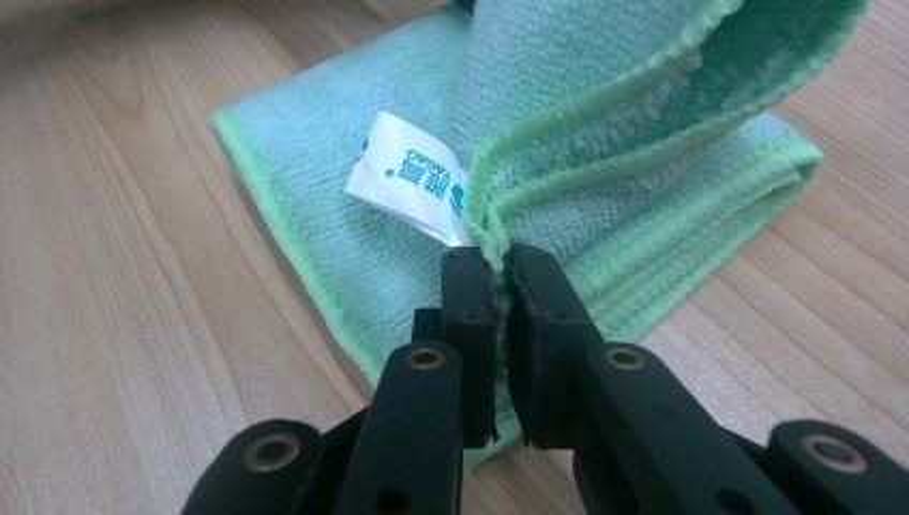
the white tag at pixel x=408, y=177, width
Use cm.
Something like 2.4 centimetres.
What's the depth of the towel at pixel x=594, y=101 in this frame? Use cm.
It's about 8.7 centimetres away.
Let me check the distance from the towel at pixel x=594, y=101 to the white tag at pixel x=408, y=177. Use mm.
They're about 39 millimetres apart.
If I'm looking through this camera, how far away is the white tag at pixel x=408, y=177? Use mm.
Roughly 96 millimetres from the viewpoint.
